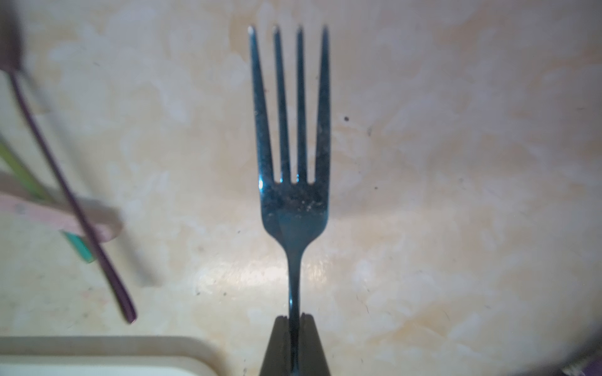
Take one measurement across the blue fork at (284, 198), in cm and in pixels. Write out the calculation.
True span ≈ 2.9 cm
Opposite edges: (260, 200), (328, 196)
Span in the image = √((328 − 260)² + (200 − 196)²) = 68 px
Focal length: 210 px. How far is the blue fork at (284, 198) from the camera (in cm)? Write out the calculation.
Depth = focal length × true span ÷ span in the image = 210 × 2.9 ÷ 68 = 9.0 cm
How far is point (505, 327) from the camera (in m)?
0.14
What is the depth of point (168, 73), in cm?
11.4
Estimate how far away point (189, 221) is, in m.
0.14
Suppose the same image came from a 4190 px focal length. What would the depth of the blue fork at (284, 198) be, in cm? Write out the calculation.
Depth = focal length × true span ÷ span in the image = 4190 × 2.9 ÷ 68 = 178.7 cm
